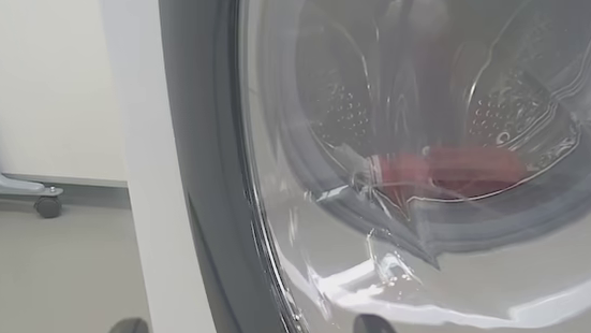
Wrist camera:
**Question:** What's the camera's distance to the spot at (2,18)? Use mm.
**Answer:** approx. 977 millimeters

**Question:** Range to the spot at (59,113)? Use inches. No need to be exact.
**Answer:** approx. 41 inches

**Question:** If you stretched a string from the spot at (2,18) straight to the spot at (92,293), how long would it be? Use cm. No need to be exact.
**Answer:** approx. 55 centimeters

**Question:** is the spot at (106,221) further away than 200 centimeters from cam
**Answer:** no

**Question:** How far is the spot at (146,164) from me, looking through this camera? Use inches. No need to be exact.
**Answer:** approx. 18 inches

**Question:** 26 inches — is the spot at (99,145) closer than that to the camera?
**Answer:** no

